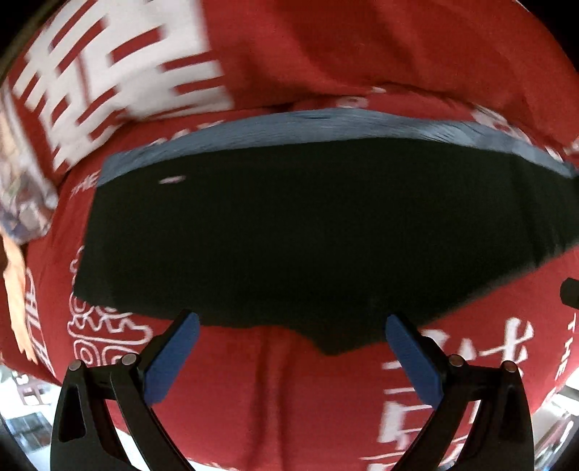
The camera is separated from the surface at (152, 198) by 0.172 meters.
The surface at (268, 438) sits 0.151 meters from the camera.
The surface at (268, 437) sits 0.151 meters from the camera.
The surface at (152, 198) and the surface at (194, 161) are 0.052 meters apart.
